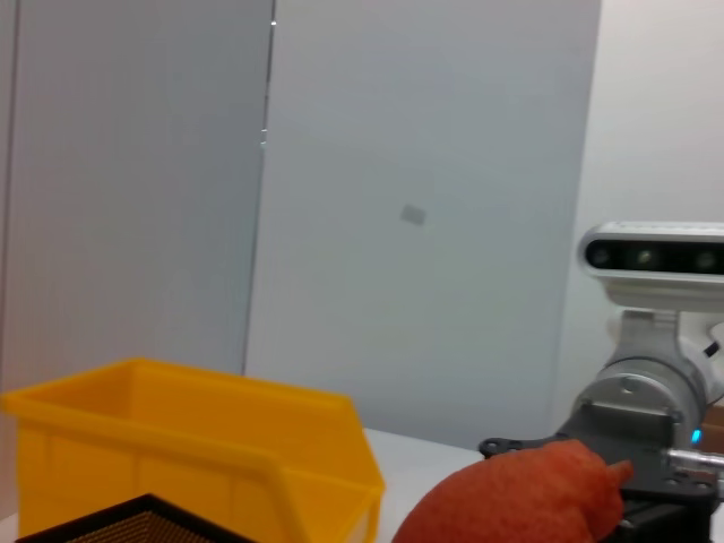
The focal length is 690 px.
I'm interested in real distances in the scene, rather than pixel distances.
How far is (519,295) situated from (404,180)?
20.6 cm

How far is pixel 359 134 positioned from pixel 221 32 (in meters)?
0.21

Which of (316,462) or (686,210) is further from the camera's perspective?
(686,210)

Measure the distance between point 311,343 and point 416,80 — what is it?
356mm

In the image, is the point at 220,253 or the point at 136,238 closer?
the point at 136,238

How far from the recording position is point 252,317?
2.914 feet

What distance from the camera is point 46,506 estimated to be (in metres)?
0.43

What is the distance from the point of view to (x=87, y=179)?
0.57 meters

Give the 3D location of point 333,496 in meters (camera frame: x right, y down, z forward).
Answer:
(-0.015, 0.160, 0.498)

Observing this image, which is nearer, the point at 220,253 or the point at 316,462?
the point at 316,462

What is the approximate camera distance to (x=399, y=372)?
34.93 inches

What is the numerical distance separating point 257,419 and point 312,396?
47 millimetres

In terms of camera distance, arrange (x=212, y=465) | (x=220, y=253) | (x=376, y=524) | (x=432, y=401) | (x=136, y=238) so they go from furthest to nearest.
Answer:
(x=432, y=401) → (x=220, y=253) → (x=136, y=238) → (x=376, y=524) → (x=212, y=465)

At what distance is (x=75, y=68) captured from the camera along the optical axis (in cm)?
53.8

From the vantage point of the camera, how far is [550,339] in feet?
2.87

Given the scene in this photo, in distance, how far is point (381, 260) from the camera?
0.88 meters

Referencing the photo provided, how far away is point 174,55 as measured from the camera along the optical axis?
664mm

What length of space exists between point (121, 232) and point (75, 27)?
0.17m

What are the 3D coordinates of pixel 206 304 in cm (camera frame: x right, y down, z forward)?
(-16.7, 3.4, 77.9)

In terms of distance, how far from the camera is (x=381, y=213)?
87.1cm

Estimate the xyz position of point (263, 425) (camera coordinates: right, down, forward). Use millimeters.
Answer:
(-68, 113, 517)

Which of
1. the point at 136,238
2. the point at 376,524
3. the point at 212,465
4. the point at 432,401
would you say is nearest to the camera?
the point at 212,465

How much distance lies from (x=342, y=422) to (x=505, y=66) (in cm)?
53.8
